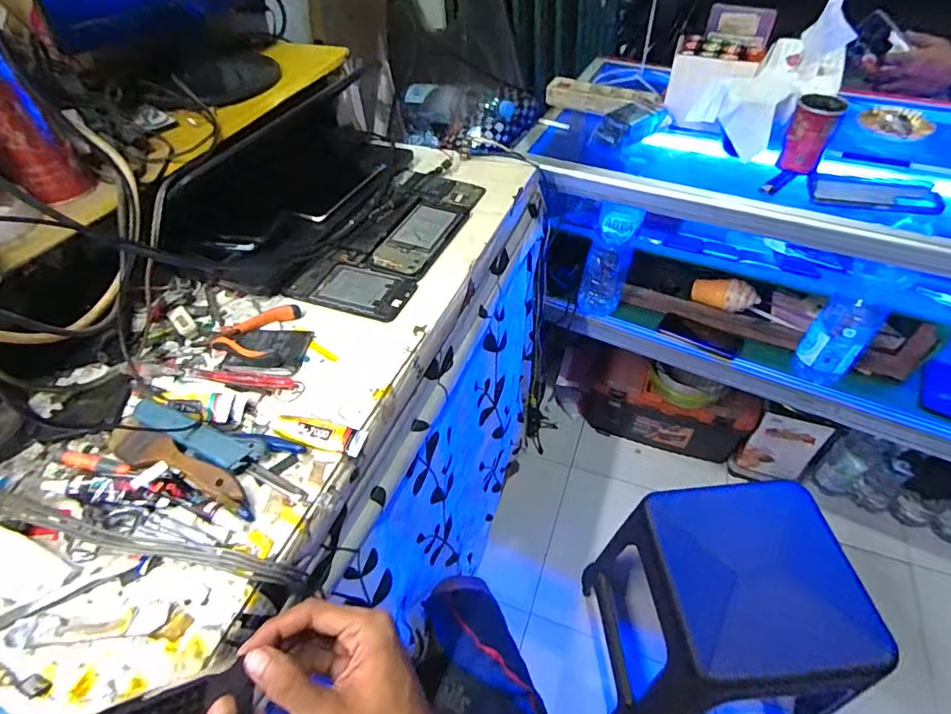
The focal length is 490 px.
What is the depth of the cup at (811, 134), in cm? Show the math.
Edges: (828, 95), (796, 175)
Actual size ≈ 13.7 cm
Apparent size = sqrt((828 - 796)^2 + (175 - 95)^2) = 86 px
Depth = focal length * actual size / apparent size = 490 * 13.7 / 86 = 78.1 cm
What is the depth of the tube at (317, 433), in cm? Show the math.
Edges: (269, 424), (364, 444)
Actual size ≈ 9.0 cm
Apparent size = sqrt((364 - 269)^2 + (444 - 424)^2) = 97 px
Depth = focal length * actual size / apparent size = 490 * 9.0 / 97 = 45.5 cm
